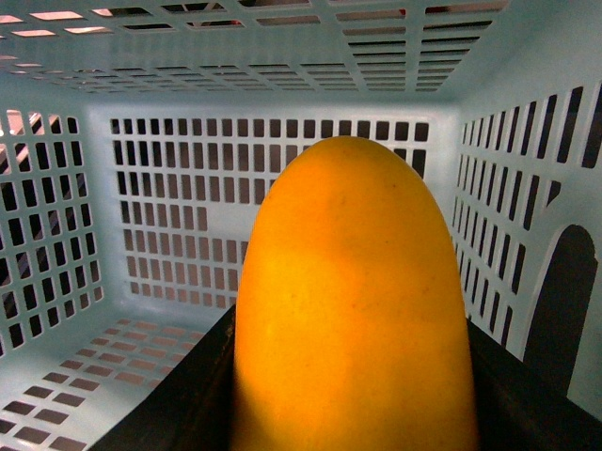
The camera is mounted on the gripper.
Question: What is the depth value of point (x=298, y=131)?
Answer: 28.6 cm

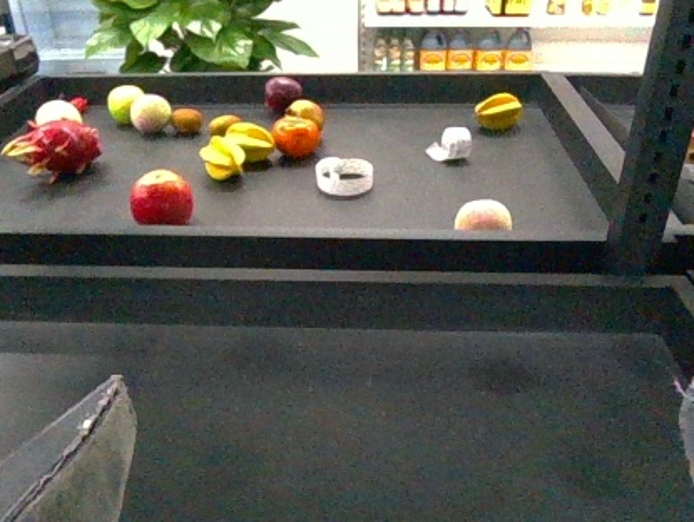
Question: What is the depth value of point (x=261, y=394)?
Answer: 73.1 cm

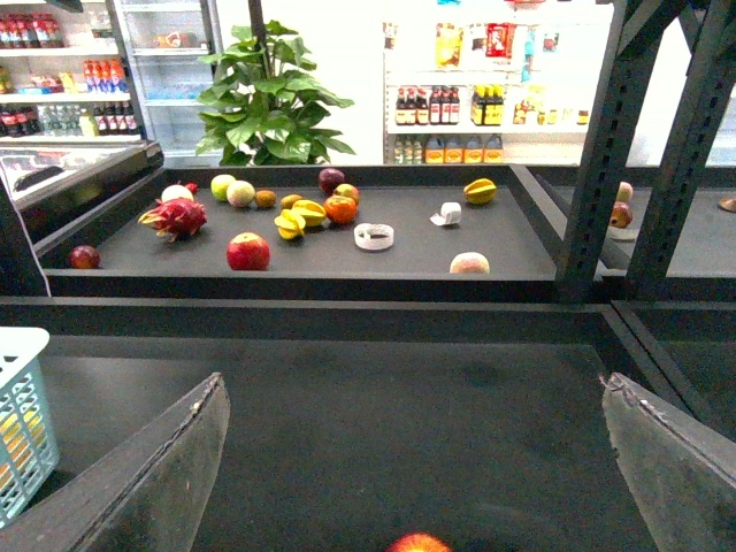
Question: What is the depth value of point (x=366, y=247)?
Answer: 112.8 cm

